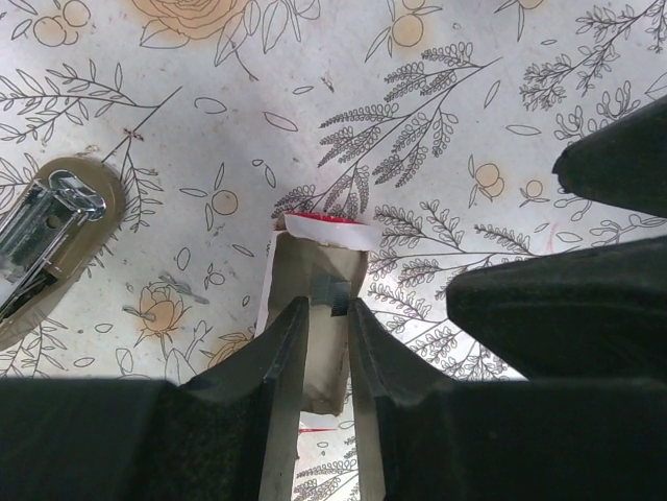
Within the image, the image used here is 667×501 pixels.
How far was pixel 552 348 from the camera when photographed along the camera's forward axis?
0.068m

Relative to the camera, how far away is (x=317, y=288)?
0.153m

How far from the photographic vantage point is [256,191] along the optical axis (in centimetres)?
14.7

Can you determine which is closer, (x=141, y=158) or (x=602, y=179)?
(x=602, y=179)

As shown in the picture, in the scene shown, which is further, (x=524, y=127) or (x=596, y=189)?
(x=524, y=127)

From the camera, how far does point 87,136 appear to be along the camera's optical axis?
5.40 inches

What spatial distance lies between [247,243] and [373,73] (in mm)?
76

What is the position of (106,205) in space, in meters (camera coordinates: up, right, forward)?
(0.016, -0.074, 0.130)

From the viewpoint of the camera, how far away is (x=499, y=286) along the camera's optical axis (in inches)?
2.71

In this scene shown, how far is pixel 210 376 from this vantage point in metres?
0.080

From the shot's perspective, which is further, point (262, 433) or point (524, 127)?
point (524, 127)

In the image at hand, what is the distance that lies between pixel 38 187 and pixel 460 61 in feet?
0.483

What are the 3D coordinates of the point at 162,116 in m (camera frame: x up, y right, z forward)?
(0.048, -0.060, 0.139)

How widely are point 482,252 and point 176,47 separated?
133 mm

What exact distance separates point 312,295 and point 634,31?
6.19 inches

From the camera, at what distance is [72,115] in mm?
135

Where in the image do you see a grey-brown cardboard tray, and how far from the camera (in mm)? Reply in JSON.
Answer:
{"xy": [313, 261], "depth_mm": 150}

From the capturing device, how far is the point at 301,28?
0.139m
